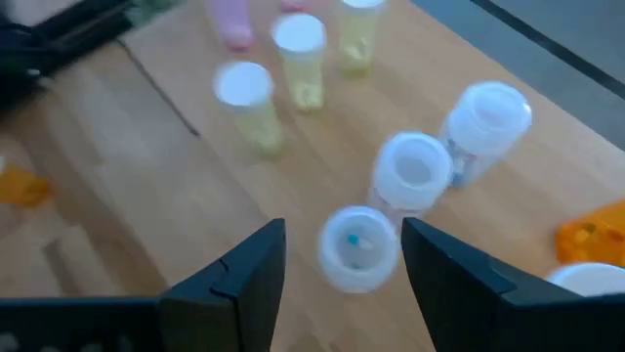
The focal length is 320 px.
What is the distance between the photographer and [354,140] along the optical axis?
0.685ft

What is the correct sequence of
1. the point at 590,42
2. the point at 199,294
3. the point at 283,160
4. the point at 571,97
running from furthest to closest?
the point at 590,42 > the point at 571,97 > the point at 283,160 > the point at 199,294

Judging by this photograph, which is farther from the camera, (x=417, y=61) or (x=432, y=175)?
(x=417, y=61)

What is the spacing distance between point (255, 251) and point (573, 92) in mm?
1746

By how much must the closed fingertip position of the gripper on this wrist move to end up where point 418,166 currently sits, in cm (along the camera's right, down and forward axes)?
(3.3, -2.3, 2.6)

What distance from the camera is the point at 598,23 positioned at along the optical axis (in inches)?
58.97

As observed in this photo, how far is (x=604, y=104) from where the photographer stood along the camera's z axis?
1.33 m

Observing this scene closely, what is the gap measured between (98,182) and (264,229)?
1.178 feet

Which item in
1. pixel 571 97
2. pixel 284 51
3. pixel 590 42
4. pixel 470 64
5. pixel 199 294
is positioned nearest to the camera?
pixel 199 294

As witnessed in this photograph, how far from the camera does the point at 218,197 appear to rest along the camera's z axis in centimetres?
35.2

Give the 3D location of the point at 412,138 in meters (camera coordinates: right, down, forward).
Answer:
(0.042, -0.017, 0.140)

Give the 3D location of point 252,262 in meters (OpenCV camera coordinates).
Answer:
(-0.015, 0.020, 0.072)

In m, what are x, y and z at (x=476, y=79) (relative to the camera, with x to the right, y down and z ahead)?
(0.112, -0.069, 0.223)

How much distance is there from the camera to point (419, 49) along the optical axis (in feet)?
0.77

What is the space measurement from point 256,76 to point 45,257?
342mm

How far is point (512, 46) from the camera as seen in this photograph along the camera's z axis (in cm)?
146.9

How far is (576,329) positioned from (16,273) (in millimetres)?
460

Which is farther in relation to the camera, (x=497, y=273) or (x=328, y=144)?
(x=328, y=144)

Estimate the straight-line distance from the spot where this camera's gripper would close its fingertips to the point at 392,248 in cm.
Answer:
2.8

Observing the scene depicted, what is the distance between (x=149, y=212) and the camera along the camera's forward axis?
1.141ft

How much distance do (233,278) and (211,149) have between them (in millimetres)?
161

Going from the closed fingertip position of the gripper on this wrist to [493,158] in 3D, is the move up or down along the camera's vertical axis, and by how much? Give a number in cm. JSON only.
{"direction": "up", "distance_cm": 2.8}

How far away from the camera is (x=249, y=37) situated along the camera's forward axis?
23.6 cm

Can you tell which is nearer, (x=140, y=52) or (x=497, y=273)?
(x=497, y=273)

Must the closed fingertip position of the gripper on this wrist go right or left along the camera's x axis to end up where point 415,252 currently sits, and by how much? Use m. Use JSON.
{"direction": "right", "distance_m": 0.018}

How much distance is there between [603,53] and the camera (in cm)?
143.1

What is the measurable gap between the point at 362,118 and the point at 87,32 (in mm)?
444
